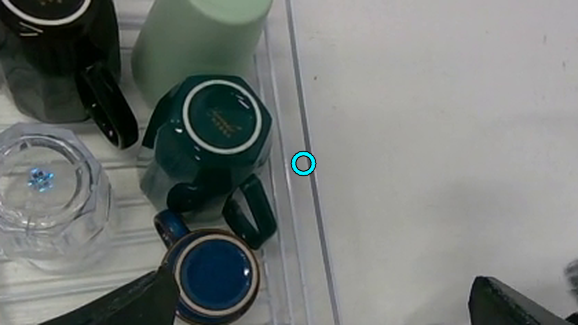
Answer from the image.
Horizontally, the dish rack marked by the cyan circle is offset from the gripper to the left.
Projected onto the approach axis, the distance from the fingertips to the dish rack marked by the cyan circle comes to 25.9 cm.
